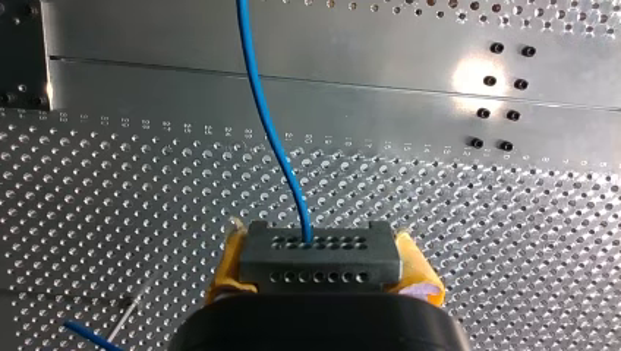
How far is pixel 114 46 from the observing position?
0.410m

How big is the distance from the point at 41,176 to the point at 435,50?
0.408m

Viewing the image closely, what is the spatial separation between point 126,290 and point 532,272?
0.448m

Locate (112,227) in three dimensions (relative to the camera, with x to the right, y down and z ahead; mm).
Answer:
(-211, 42, 465)

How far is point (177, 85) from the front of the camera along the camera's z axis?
1.383 ft

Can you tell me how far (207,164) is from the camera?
1.460 ft

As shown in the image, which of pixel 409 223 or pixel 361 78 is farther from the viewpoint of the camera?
pixel 409 223

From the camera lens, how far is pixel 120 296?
493mm

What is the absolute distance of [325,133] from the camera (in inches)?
17.19

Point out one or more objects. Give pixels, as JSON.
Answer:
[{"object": "connector", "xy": [320, 247]}]

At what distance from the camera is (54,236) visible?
18.45 inches

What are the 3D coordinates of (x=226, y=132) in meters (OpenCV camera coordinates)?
(-0.085, -0.055, 0.436)

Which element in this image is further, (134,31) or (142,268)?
(142,268)

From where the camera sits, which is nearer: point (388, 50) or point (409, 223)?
point (388, 50)

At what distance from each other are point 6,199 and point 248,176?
0.250 m

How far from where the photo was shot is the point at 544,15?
40.4 cm

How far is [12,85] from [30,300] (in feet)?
0.777

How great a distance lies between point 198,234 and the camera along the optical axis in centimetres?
47.2
